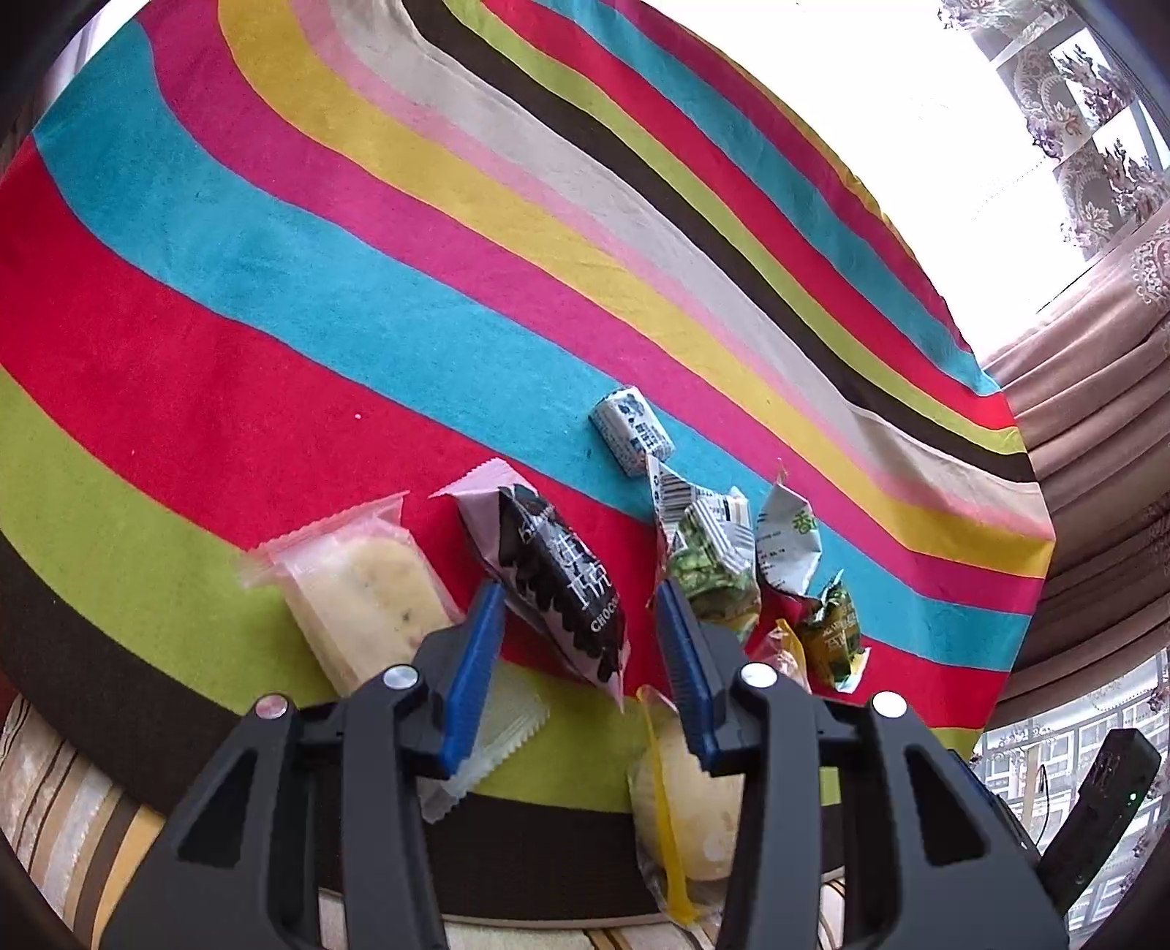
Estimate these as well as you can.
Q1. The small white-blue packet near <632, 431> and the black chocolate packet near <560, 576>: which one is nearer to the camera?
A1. the black chocolate packet

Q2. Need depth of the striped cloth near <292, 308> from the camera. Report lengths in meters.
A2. ~0.132 m

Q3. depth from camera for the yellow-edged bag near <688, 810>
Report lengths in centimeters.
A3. ~10.0 cm

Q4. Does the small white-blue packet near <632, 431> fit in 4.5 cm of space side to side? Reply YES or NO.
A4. YES

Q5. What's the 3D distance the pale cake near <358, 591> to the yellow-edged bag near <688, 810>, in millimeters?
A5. ~107 mm

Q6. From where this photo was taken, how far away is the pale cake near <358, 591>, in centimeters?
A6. ~9.5 cm

